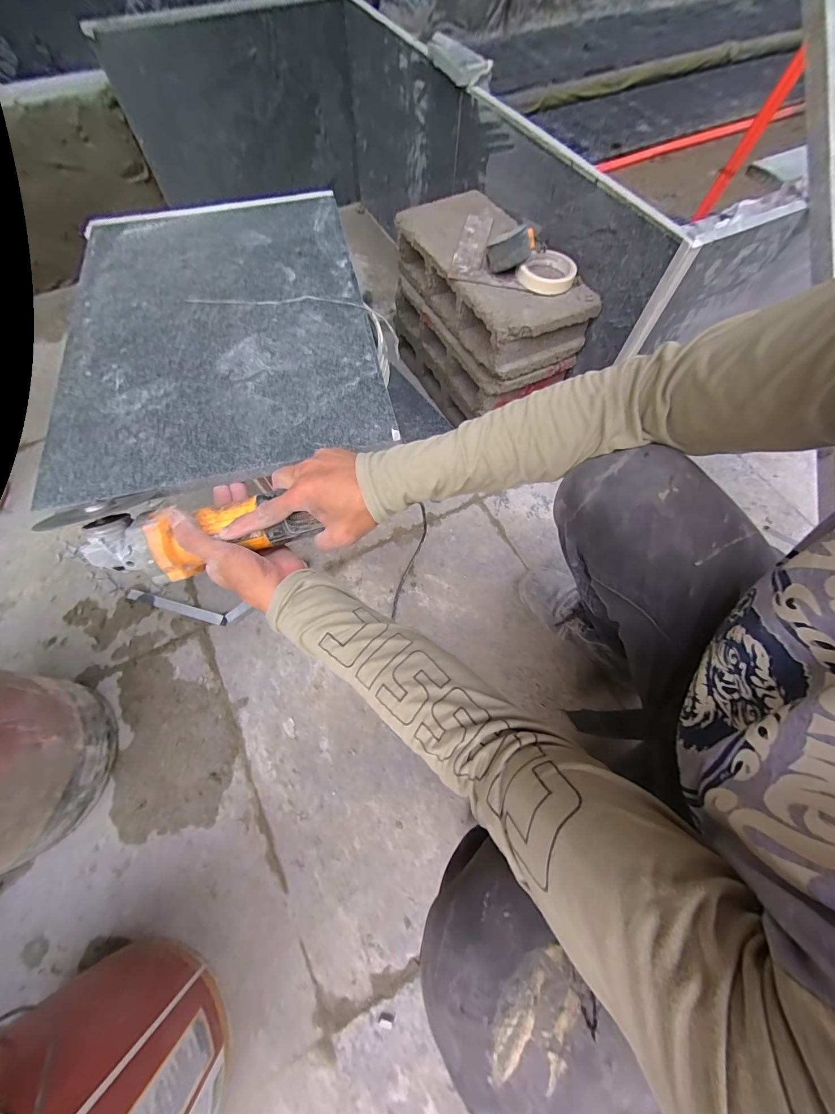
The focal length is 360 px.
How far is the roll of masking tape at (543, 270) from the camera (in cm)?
60.7
